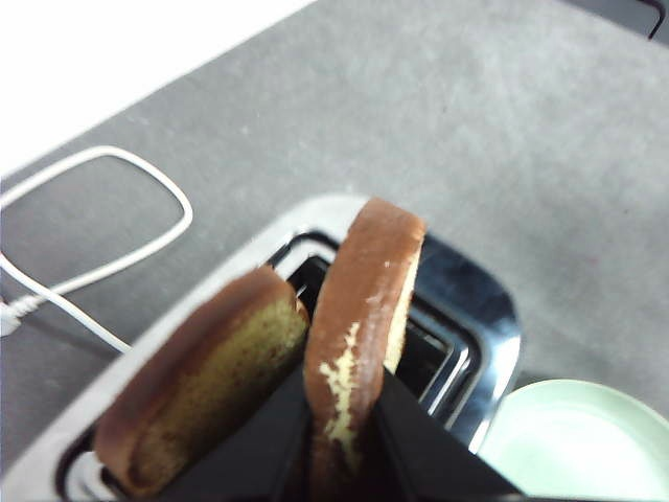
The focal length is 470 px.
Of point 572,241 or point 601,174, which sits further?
point 601,174

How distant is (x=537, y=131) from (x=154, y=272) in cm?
49.6

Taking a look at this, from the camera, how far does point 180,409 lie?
181 millimetres

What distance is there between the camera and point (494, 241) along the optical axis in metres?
0.51

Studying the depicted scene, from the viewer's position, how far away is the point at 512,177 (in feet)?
1.86

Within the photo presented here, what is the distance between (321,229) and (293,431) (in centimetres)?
18.3

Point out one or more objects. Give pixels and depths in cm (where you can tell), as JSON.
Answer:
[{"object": "bread", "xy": [361, 303], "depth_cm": 8.4}, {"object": "white cable", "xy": [187, 213]}]

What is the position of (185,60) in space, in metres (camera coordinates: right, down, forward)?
(-0.204, -0.249, 0.621)

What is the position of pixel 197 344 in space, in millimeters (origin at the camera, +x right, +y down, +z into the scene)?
(-55, 35, 179)

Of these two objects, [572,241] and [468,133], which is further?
[468,133]

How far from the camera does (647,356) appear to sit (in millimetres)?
444

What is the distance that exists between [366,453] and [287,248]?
0.18 metres

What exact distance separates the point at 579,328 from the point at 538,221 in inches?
5.17

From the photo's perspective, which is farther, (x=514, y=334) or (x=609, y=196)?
(x=609, y=196)

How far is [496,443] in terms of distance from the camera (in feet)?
1.27

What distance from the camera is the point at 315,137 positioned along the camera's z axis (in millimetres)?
581

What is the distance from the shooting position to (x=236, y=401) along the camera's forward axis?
0.706 feet

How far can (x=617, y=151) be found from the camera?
608mm
